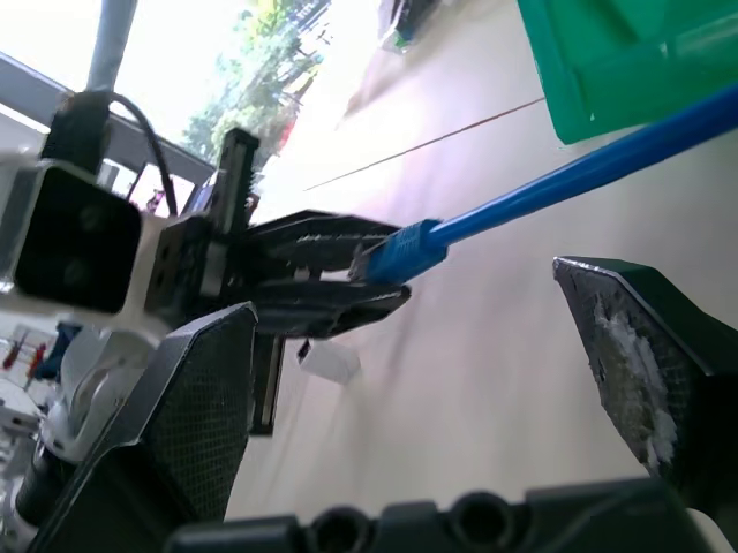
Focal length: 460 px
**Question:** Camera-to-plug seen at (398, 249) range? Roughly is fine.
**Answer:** Approx. 131 mm.

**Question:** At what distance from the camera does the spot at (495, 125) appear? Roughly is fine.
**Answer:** Approx. 267 mm.

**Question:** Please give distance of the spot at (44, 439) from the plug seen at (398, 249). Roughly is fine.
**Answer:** Approx. 235 mm.

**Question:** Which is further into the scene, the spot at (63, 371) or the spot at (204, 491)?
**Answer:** The spot at (63, 371).

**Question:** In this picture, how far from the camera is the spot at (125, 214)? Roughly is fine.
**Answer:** Approx. 153 mm.

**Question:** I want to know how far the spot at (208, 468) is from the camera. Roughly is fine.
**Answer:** Approx. 71 mm.

